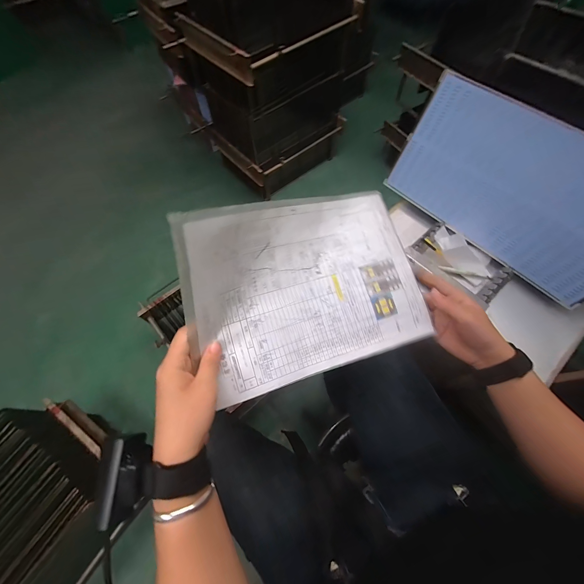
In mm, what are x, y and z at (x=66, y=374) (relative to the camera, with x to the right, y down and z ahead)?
(-1009, 369, 1199)

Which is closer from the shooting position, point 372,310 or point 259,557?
point 372,310

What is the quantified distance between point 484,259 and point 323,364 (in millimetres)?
488

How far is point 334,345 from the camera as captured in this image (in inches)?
13.52

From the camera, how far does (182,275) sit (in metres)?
0.24

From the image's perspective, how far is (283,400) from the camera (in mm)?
976

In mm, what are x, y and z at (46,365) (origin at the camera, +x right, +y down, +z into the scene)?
(-1069, 321, 1162)

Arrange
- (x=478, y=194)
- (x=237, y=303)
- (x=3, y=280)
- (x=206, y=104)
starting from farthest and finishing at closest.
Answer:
(x=3, y=280), (x=206, y=104), (x=478, y=194), (x=237, y=303)

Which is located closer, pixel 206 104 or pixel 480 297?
pixel 480 297

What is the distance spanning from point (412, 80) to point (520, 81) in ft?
2.54

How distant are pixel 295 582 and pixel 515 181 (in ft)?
2.66

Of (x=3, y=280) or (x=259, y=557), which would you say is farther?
(x=3, y=280)

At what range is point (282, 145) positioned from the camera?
45.89 inches

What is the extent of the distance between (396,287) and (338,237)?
0.10 metres

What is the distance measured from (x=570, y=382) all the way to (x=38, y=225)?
2.71 metres

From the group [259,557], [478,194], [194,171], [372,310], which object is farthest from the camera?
[194,171]

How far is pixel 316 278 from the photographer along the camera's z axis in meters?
0.35

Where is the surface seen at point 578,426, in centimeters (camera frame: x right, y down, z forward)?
(32.5, 15.3, 30.4)

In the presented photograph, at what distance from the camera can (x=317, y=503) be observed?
0.41m

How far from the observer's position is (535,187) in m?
0.54

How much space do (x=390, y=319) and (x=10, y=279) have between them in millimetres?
1993

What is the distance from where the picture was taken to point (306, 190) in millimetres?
1358

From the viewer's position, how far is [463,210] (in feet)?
2.27
